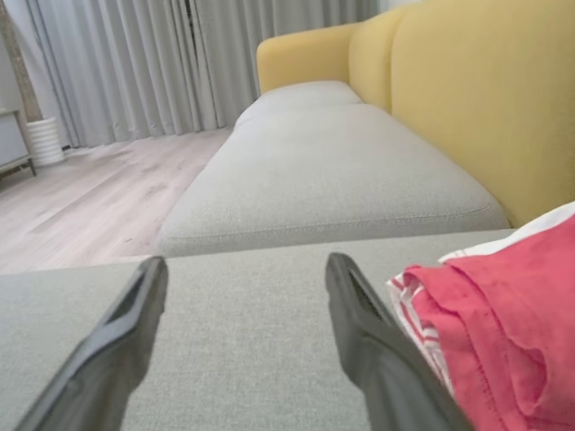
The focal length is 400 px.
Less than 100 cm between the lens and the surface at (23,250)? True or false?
False.
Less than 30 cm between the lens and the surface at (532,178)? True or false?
False.
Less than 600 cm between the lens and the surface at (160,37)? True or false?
True.
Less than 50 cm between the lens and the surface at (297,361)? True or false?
True.
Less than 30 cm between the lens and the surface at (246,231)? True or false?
False.
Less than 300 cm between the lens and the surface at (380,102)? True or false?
True.
